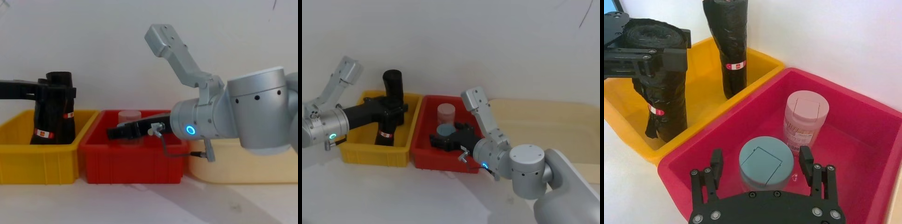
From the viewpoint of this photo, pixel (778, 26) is 27.4 centimetres away.
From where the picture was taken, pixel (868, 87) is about 23.0 centimetres away.
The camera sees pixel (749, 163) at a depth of 15.4 centimetres.
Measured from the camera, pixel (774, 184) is 14.2 centimetres away.
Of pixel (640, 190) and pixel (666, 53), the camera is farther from pixel (640, 190).
